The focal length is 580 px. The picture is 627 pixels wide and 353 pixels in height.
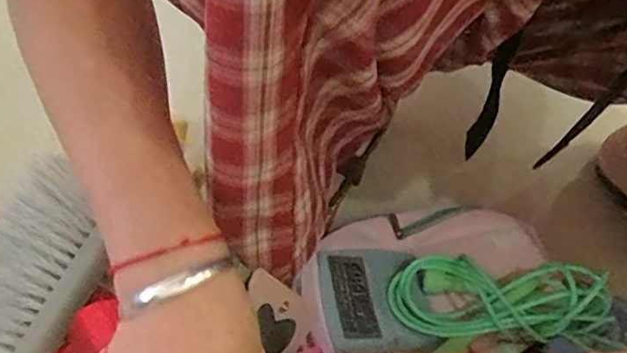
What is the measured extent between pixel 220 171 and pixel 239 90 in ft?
0.20

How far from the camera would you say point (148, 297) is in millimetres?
254

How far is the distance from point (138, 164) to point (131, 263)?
0.154 feet

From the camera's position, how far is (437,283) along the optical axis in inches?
17.80

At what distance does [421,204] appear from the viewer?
0.56m

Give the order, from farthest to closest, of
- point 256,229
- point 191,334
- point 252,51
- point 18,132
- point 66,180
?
point 18,132, point 66,180, point 256,229, point 191,334, point 252,51

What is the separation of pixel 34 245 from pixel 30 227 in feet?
0.05

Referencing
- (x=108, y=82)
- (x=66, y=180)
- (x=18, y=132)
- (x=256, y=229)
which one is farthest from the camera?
(x=18, y=132)

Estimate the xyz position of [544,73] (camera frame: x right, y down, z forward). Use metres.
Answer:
(0.189, -0.084, 0.492)

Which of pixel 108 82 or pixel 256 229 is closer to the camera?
pixel 108 82

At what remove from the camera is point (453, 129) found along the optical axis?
0.59 m

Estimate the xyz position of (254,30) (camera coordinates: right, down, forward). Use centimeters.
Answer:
(-2.0, -4.9, 19.8)

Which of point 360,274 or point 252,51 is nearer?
point 252,51

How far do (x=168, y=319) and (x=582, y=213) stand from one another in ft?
1.55

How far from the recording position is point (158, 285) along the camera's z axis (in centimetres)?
25.1

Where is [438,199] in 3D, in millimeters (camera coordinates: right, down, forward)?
(120, 22, 564)

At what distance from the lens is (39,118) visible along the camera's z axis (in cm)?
55.2

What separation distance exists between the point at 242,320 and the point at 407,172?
33.7 cm

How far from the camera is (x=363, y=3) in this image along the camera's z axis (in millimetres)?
199

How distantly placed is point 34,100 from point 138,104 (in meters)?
0.34

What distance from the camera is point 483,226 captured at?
482mm

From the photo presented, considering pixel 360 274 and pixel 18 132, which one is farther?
pixel 18 132

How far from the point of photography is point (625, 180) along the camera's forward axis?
536 millimetres
